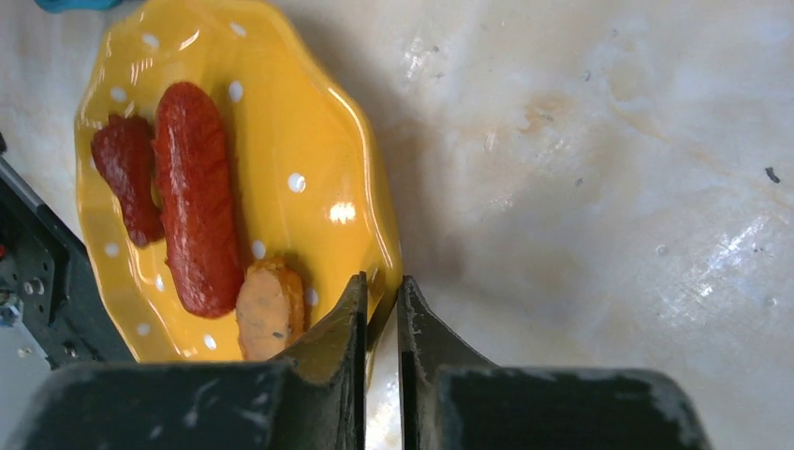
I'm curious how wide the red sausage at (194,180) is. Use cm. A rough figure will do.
The red sausage at (194,180): about 3 cm.
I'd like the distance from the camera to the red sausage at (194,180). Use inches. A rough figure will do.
The red sausage at (194,180) sits about 6 in away.
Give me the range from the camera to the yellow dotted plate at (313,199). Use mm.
About 157 mm.
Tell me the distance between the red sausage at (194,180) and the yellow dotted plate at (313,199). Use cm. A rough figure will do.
5 cm
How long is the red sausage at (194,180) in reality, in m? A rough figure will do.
Probably 0.09 m.
